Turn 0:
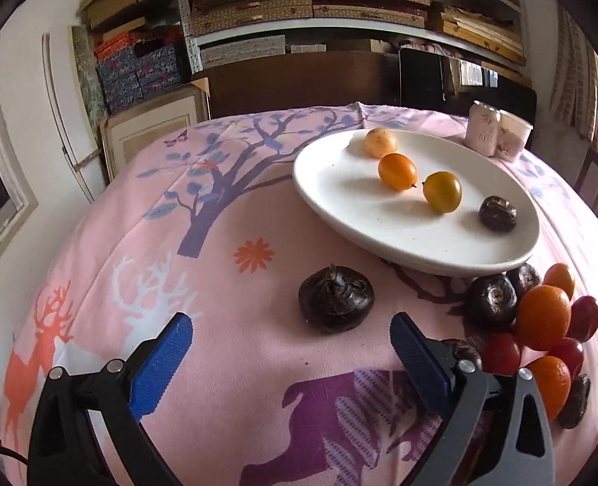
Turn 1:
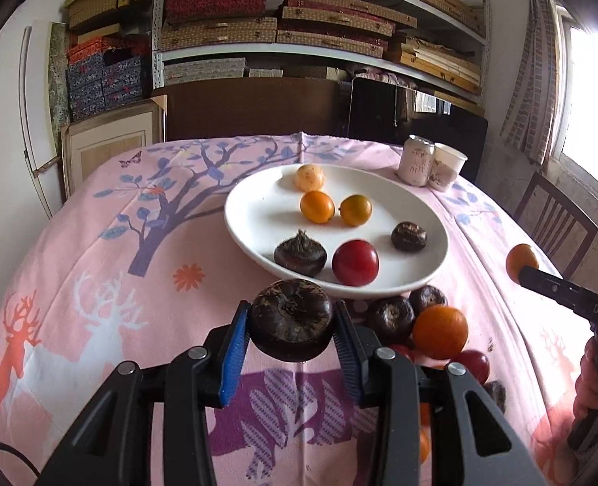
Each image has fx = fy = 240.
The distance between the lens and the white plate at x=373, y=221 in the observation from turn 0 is 0.195 m.
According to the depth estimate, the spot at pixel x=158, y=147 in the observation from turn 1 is 0.463 m from the camera.
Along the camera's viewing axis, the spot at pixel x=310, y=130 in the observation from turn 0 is 0.385 m out.
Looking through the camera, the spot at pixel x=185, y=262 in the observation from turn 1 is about 0.224 m away.
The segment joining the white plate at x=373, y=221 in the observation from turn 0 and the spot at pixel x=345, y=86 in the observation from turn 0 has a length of 0.999 m.
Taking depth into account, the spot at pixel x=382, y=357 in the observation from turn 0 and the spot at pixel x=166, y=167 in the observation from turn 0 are 0.382 m apart.
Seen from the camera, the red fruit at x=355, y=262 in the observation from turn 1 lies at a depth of 0.190 m.
